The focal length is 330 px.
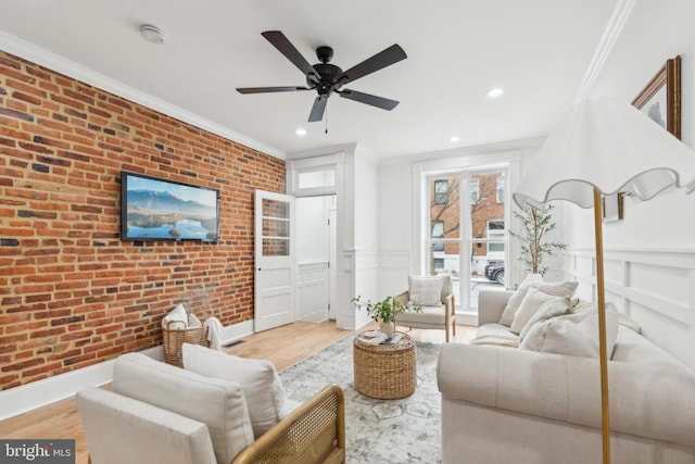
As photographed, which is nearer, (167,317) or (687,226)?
(687,226)

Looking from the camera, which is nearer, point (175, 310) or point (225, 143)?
point (175, 310)

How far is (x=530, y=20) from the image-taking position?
2.11 meters

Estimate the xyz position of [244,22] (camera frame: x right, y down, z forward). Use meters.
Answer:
(-0.66, -1.36, 2.13)

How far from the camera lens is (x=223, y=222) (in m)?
4.02

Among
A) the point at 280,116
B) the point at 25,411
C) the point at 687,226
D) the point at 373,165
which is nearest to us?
the point at 687,226

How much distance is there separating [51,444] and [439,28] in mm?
3493

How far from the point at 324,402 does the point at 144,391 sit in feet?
2.35

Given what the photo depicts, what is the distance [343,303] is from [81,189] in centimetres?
323

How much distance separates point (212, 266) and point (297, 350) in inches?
54.6

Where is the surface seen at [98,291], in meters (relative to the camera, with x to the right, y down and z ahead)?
(-2.11, 0.51, 2.78)

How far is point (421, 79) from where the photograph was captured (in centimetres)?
285

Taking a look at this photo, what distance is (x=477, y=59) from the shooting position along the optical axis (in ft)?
8.33

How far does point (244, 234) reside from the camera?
4.35 metres

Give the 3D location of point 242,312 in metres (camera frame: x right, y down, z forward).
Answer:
(-1.37, 1.05, 4.28)

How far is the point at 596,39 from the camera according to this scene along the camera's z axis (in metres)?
2.28

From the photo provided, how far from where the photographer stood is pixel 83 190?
2.70 m

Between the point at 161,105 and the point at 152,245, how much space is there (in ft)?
4.56

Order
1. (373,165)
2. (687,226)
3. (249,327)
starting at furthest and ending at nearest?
(373,165) → (249,327) → (687,226)

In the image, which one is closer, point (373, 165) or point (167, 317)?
point (167, 317)

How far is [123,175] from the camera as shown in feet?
9.64

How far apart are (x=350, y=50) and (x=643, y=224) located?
7.09ft

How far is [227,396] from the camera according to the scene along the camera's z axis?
102 cm
